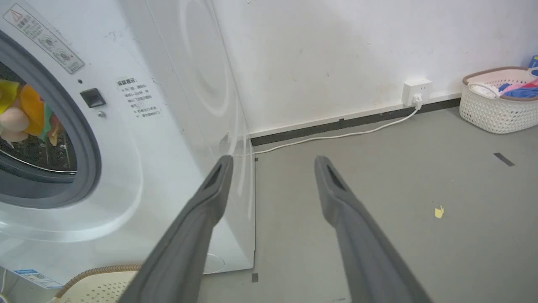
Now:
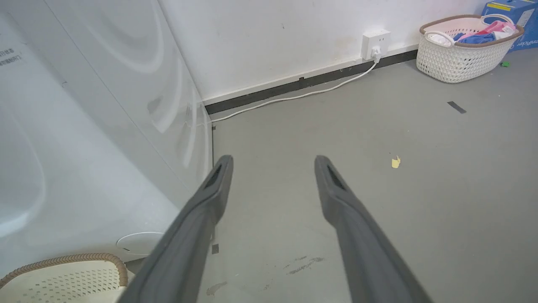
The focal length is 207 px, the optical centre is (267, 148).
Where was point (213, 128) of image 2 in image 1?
[256, 159]
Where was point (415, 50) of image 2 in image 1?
[458, 99]
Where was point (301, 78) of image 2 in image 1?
[341, 119]
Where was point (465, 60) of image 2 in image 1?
[512, 113]
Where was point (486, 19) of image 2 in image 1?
[533, 71]
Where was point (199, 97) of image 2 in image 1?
[247, 130]
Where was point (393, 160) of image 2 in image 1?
[436, 210]
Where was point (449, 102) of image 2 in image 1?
[495, 154]
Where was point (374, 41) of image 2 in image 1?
[415, 89]
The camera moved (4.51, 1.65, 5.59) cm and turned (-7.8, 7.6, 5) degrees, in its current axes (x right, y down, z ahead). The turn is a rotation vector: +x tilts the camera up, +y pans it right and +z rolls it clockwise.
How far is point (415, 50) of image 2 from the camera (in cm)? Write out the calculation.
In image 1: (458, 99)
Lens distortion: too large to triangulate
Estimated depth ≈ 84.0 cm
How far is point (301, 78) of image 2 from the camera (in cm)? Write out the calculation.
In image 1: (341, 119)
Lens distortion: small
Corrected for the turn = (341, 119) rotated by (7.8, -7.6, -5) degrees = (309, 86)
Shift in x = 309 − 301 = 8 px, too small to triangulate
Estimated depth ≈ 81.5 cm
